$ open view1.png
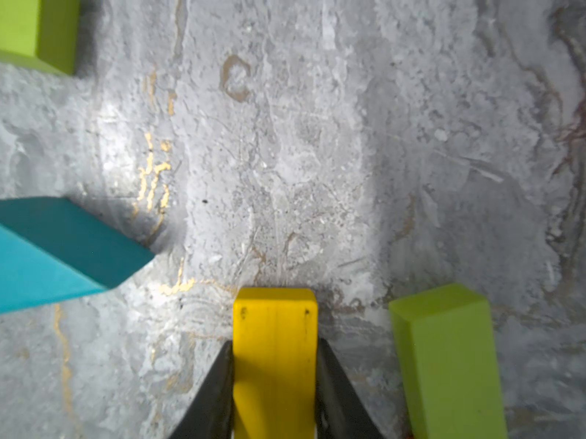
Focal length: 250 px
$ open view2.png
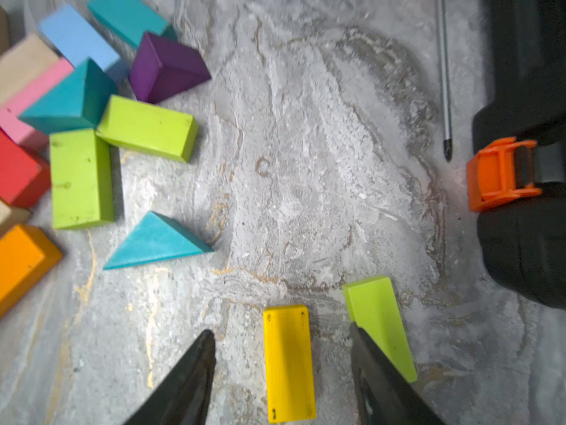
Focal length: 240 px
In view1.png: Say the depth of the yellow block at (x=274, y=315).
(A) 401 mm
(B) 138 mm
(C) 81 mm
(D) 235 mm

(C) 81 mm

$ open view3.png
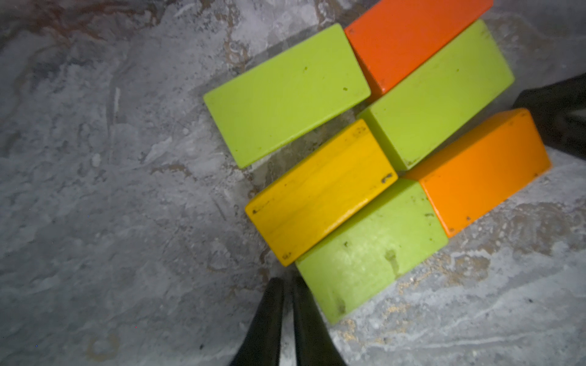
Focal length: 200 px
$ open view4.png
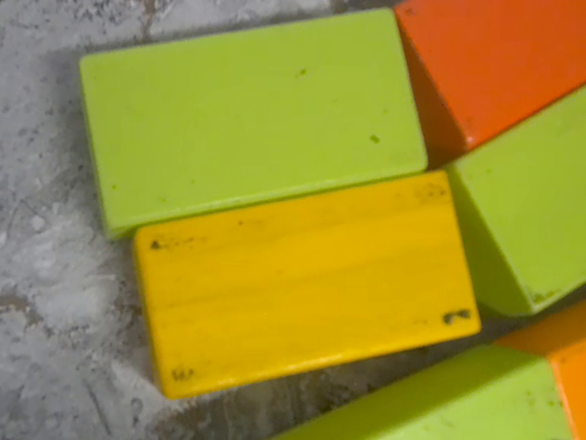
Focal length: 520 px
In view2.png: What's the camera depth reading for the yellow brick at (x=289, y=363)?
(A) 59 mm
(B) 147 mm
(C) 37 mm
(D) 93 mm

(B) 147 mm

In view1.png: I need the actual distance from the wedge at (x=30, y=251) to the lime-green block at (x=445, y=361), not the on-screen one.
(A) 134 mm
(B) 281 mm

(A) 134 mm

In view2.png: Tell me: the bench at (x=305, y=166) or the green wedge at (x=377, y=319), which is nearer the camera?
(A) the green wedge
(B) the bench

(A) the green wedge

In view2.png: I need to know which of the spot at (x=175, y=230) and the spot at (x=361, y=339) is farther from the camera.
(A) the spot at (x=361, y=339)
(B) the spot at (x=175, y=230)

(B) the spot at (x=175, y=230)

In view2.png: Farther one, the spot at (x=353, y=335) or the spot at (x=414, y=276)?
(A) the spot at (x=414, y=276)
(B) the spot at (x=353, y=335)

(A) the spot at (x=414, y=276)

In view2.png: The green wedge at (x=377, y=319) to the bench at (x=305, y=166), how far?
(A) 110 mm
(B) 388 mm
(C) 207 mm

(A) 110 mm

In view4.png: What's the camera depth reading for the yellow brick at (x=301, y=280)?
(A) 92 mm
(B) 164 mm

(A) 92 mm

